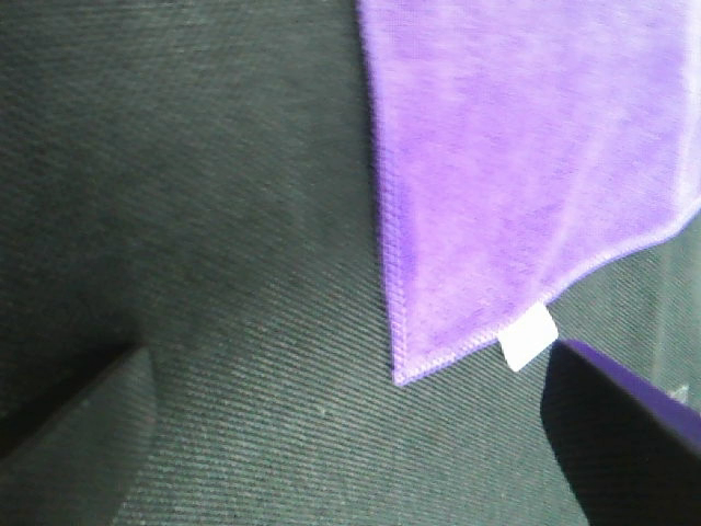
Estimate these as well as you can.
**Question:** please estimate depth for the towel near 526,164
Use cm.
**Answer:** 18.5 centimetres

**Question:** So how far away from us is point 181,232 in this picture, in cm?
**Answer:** 12.2 centimetres

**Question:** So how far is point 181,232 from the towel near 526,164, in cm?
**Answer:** 11.9 centimetres

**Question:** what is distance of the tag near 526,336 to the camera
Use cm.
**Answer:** 20.0 centimetres

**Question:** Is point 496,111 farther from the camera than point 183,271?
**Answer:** yes

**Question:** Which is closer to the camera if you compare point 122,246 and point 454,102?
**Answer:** point 122,246

